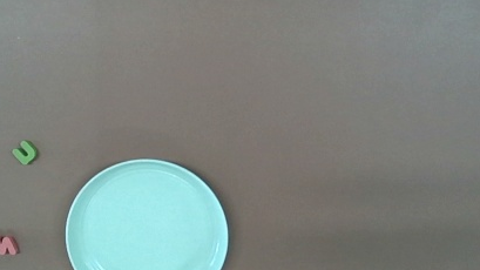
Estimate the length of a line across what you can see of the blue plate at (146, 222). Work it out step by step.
Real span: about 19.7 cm
Opposite edges: (66, 236), (227, 236)
Apparent span = 227 - 66 = 161 px
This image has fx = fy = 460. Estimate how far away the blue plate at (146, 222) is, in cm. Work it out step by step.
Distance = focal length * real span / apparent span = 460 * 19.7 / 161 = 56.3 cm
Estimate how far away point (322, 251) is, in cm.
58.0
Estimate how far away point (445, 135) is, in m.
0.55
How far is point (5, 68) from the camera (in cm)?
54.7
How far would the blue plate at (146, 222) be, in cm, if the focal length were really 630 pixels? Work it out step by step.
Distance = focal length * real span / apparent span = 630 * 19.7 / 161 = 77.1 cm
